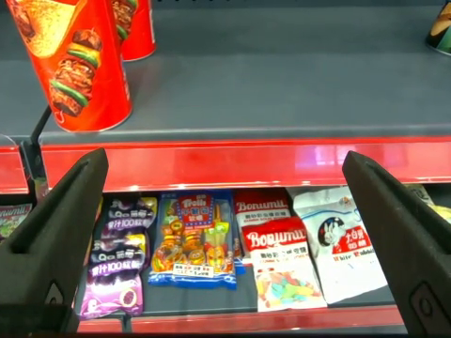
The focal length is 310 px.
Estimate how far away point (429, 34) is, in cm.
36.1
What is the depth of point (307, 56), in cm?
34.6
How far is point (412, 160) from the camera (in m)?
0.255
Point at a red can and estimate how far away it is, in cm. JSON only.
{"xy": [68, 31], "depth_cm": 20.3}
